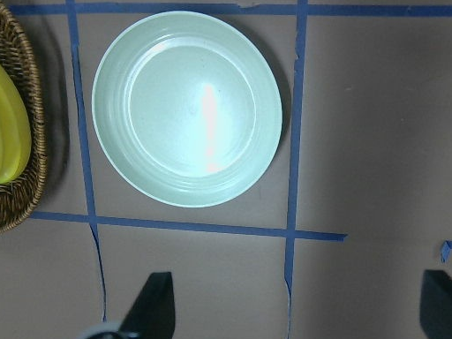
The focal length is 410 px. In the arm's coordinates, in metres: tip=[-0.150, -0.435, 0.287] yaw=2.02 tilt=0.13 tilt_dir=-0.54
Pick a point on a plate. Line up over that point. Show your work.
Plate: at (187, 101)
Where the gripper would land: (312, 142)
Error right in the picture ≈ -0.129 m
Error up in the picture ≈ 0.045 m
Picture right, in the arm's axes = (cos(yaw), sin(yaw)) = (cos(2.02), sin(2.02)) = (-0.434, 0.901)
Picture up, in the arm's axes = (-sin(yaw), cos(yaw)) = (-0.901, -0.434)
Move = error right × picture right + error up × picture up = -0.129 × (-0.434, 0.901) + 0.045 × (-0.901, -0.434) = (0.015, -0.136) m
New position = tip + move = (-0.150, -0.435) + (0.015, -0.136) = (-0.135, -0.571) m
Distance to move = √(0.015² + (-0.136)²) = 0.137 m
Lined up before the move (within 0.02 m)? 0.137 ≥ 0.02, so no
